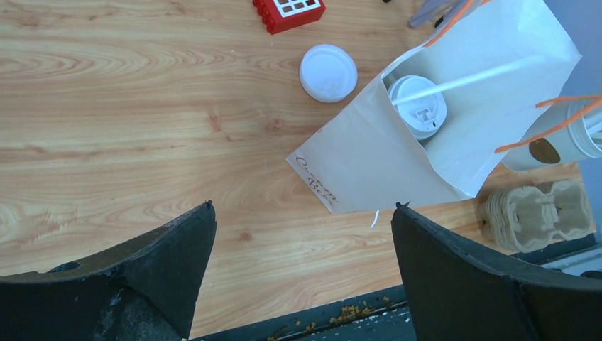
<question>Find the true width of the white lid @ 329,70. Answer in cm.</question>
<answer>Approximately 9.2cm</answer>
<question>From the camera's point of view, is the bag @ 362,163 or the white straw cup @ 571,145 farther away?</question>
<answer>The white straw cup</answer>
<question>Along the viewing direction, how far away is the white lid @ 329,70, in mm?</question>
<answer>Approximately 488mm</answer>
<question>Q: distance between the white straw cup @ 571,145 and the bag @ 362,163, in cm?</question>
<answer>Approximately 42.9cm</answer>
